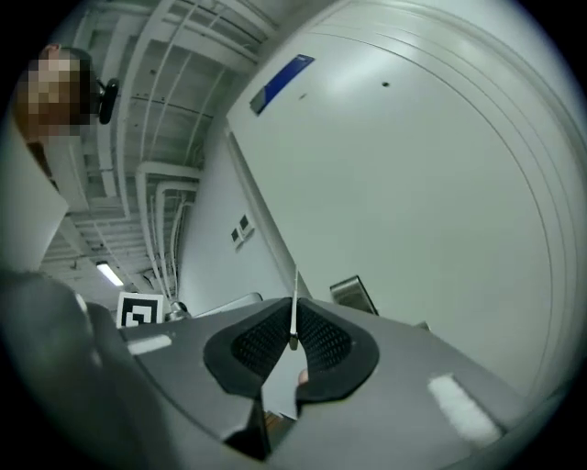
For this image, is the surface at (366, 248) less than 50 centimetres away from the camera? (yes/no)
yes
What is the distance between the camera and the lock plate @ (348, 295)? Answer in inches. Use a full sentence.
Along the camera's viewing axis, the lock plate @ (348, 295) is 10 inches out.
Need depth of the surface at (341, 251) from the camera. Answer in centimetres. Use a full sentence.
The surface at (341, 251) lies at roughly 28 centimetres from the camera.
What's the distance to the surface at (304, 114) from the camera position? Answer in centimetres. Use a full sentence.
The camera is separated from the surface at (304, 114) by 31 centimetres.
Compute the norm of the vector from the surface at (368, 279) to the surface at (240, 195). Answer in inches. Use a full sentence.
The distance from the surface at (368, 279) to the surface at (240, 195) is 23 inches.
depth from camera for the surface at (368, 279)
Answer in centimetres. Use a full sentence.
The distance from the camera to the surface at (368, 279) is 25 centimetres.
